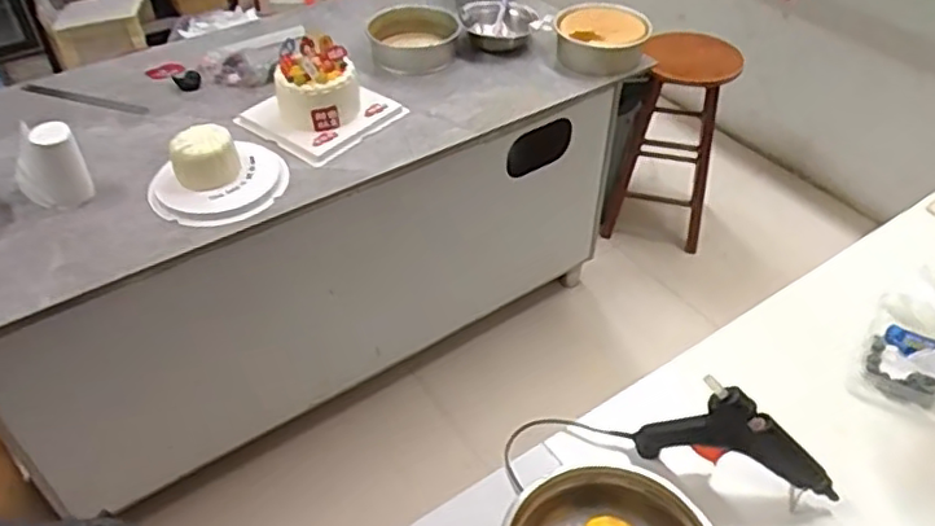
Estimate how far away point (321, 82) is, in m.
1.321
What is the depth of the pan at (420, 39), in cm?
162.2
